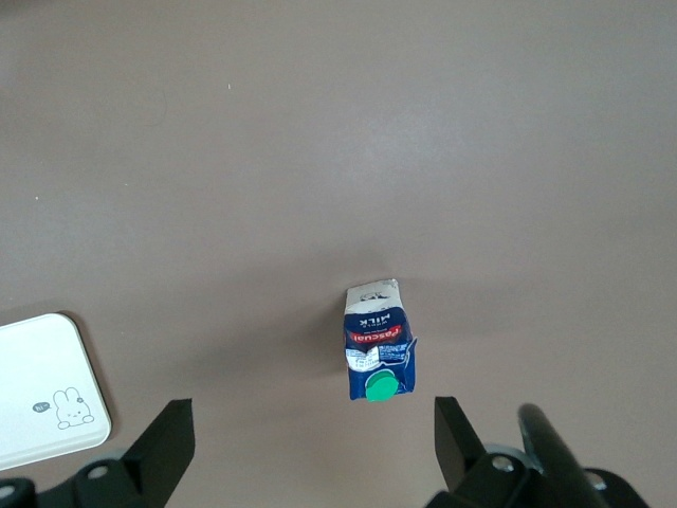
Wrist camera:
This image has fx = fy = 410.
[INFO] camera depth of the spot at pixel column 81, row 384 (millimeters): 625
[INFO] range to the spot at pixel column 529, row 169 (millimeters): 575
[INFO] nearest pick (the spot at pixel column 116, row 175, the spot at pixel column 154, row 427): spot at pixel column 154, row 427
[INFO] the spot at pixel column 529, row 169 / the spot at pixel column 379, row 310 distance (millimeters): 300
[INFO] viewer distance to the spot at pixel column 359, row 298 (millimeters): 535
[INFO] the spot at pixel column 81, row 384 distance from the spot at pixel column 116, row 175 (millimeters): 326
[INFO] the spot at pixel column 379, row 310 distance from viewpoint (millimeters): 494
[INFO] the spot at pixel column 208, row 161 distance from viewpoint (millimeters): 582
